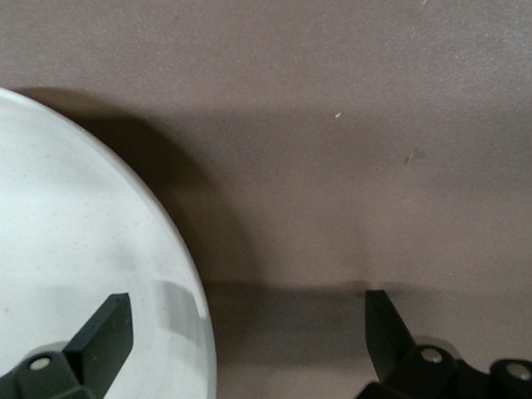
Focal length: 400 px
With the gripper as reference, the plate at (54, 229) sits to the left.
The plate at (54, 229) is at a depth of 16 cm.
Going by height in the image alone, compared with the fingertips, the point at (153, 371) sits lower.
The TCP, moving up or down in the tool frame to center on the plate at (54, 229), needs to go 3 cm up.
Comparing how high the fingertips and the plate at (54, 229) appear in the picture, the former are lower.
